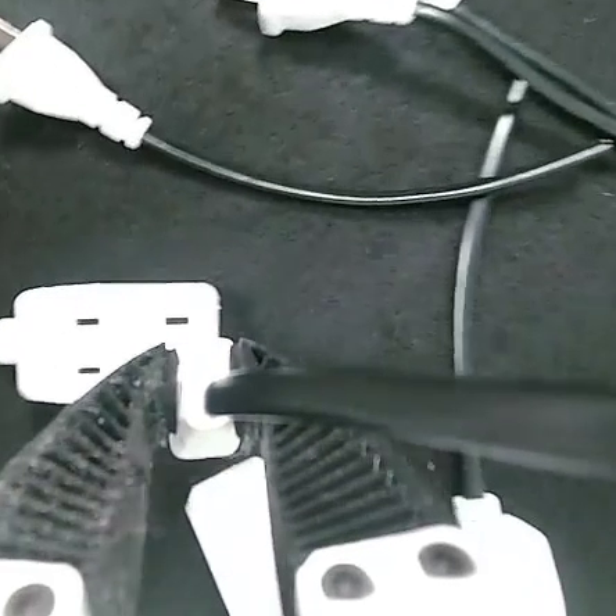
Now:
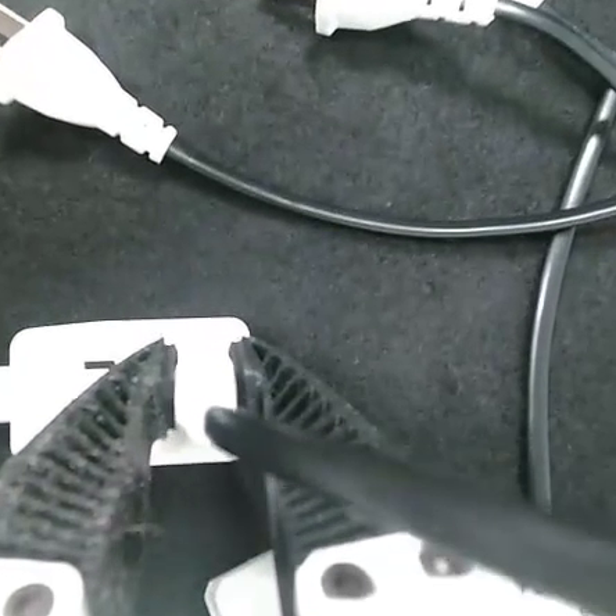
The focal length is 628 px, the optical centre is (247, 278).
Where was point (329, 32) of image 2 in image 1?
[276, 33]
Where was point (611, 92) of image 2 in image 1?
[517, 79]
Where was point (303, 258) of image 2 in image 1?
[262, 226]
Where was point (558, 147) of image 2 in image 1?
[476, 125]
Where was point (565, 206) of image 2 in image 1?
[483, 175]
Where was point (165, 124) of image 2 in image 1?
[142, 115]
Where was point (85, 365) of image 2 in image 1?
[78, 321]
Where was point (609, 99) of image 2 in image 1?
[517, 84]
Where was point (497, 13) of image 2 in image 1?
[416, 14]
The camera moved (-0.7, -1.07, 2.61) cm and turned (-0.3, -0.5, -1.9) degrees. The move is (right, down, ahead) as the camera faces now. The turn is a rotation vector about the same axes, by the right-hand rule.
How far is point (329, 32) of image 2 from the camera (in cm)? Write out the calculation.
Same point in image 1: (276, 33)
Lens distortion: small
Corrected for the turn = (276, 33) rotated by (0.3, 0.5, 1.9) degrees = (290, 30)
Disparity in x = 290 - 329 = -39 px
Pixels from centre = 290 - 247 = 43 px
Depth = (focal length * move right - pixels from centre * move ahead) / disparity = (628 * (-0.7) - 43 * 2.61) / (-39) = (-439.6 - 112.23) / (-39) = -551.83 / (-39) = 14.1 cm
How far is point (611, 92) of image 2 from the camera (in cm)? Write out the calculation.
Same point in image 1: (517, 79)
Lens distortion: small
Corrected for the turn = (517, 79) rotated by (0.3, 0.5, 1.9) degrees = (531, 84)
Disparity in x = 531 - 611 = -80 px
Pixels from centre = 531 - 247 = 284 px
Depth = (focal length * move right - pixels from centre * move ahead) / disparity = (628 * (-0.7) - 284 * 2.61) / (-80) = (-439.6 - 741.24) / (-80) = -1180.84 / (-80) = 14.8 cm
